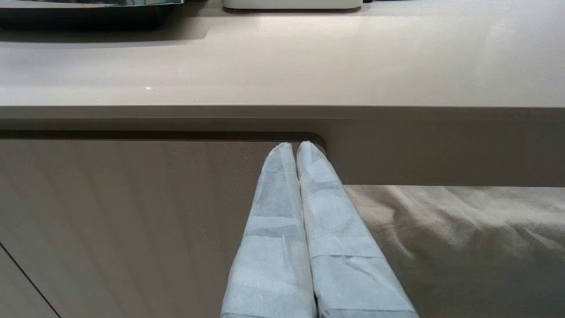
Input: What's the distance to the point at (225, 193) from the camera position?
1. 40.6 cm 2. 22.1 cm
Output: 1. 40.6 cm
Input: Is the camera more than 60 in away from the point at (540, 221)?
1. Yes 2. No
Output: 2. No
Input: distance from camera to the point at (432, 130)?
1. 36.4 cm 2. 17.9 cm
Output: 1. 36.4 cm
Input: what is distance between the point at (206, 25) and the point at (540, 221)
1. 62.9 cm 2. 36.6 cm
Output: 1. 62.9 cm
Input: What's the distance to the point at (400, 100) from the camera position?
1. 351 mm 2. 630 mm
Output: 1. 351 mm
